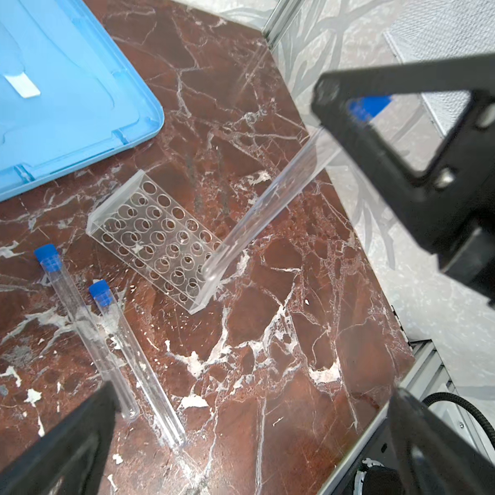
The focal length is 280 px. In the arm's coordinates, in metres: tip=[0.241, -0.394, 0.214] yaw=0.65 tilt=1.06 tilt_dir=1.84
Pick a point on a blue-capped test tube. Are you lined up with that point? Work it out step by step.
Blue-capped test tube: pixel (91, 332)
Spot straight below the gripper: (119, 404)
Error right in the image ≈ -0.034 m
Error up in the image ≈ 0.054 m
Image right, in the arm's axes = (cos(yaw), sin(yaw)) = (cos(0.65), sin(0.65)) = (0.796, 0.605)
Image up, in the arm's axes = (-sin(yaw), cos(yaw)) = (-0.605, 0.796)
Move = error right * image right + error up * image up = -0.034 * (0.796, 0.605) + 0.054 * (-0.605, 0.796) = (-0.060, 0.022) m
Goal = tip + move = (0.241, -0.394) + (-0.060, 0.022) = (0.181, -0.372) m
Length of the move = sqrt((-0.060)^2 + 0.022^2) = 0.064 m
Lined up (within 0.02 m)? 0.064 >= 0.02, so no
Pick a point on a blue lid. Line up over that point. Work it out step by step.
Blue lid: pixel (3, 93)
Spot straight below the gripper: (119, 404)
Error right in the image ≈ -0.159 m
Error up in the image ≈ 0.253 m
Image right, in the arm's axes = (cos(yaw), sin(yaw)) = (cos(0.65), sin(0.65)) = (0.796, 0.605)
Image up, in the arm's axes = (-sin(yaw), cos(yaw)) = (-0.605, 0.796)
Move = error right * image right + error up * image up = -0.159 * (0.796, 0.605) + 0.253 * (-0.605, 0.796) = (-0.280, 0.105) m
Goal = tip + move = (0.241, -0.394) + (-0.280, 0.105) = (-0.039, -0.289) m
Length of the move = sqrt((-0.280)^2 + 0.105^2) = 0.299 m
Lined up before the move (within 0.02 m)? 0.299 >= 0.02, so no
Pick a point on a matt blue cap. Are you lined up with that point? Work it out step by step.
Matt blue cap: pixel (47, 253)
Spot straight below the gripper: (119, 404)
Error right in the image ≈ -0.084 m
Error up in the image ≈ 0.111 m
Image right, in the arm's axes = (cos(yaw), sin(yaw)) = (cos(0.65), sin(0.65)) = (0.796, 0.605)
Image up, in the arm's axes = (-sin(yaw), cos(yaw)) = (-0.605, 0.796)
Move = error right * image right + error up * image up = -0.084 * (0.796, 0.605) + 0.111 * (-0.605, 0.796) = (-0.134, 0.038) m
Goal = tip + move = (0.241, -0.394) + (-0.134, 0.038) = (0.107, -0.356) m
Length of the move = sqrt((-0.134)^2 + 0.038^2) = 0.139 m
Lined up (within 0.02 m)? 0.139 >= 0.02, so no
